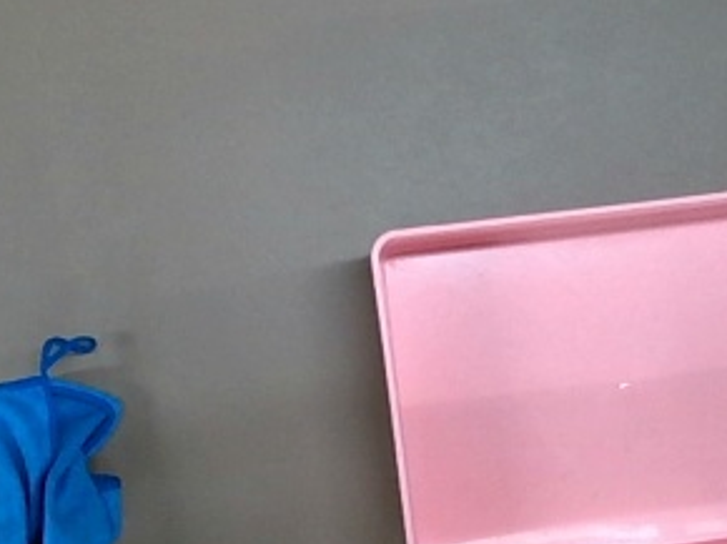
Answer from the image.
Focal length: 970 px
Question: How far is pixel <698, 251> from me, looking through this camera?
Answer: 63.3 centimeters

Question: Is the separation between pixel <229, 101> and the camera under 49 centimeters? (Y/N)
Answer: N

Question: Can you tell if pixel <191, 73> is more than 40 centimeters away from the camera? (Y/N)
Answer: Y

Question: Please tell me the depth of pixel <449, 1> as seen from the camera.
Answer: 63.0 centimeters

Question: depth from camera for pixel <332, 154>
Answer: 63.0 centimeters

